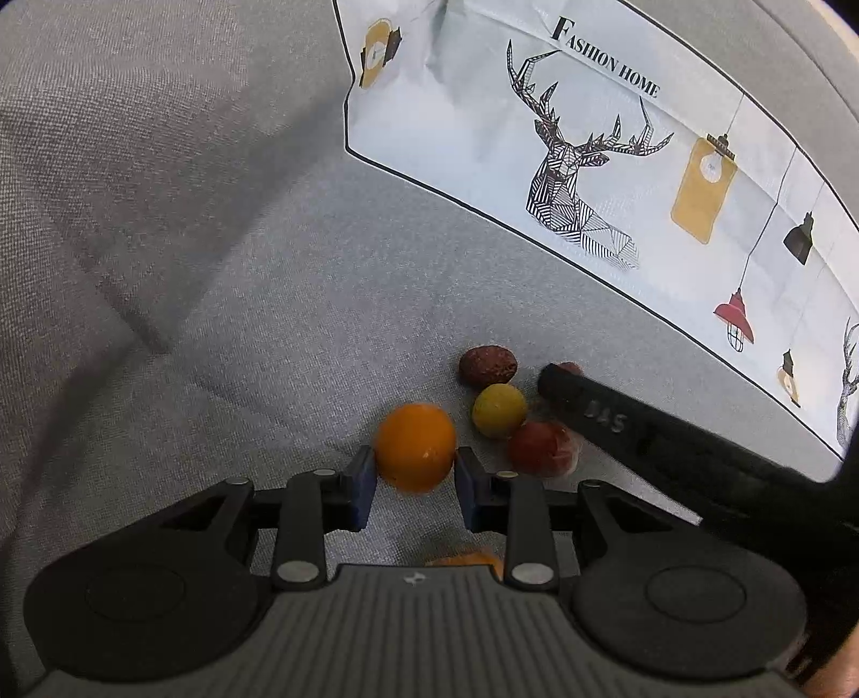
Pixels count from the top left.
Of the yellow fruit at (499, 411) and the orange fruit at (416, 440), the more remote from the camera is the yellow fruit.
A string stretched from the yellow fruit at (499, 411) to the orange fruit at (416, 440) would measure 0.063 metres.
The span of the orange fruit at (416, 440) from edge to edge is 0.029 metres.
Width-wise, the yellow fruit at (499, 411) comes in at 0.028 metres.
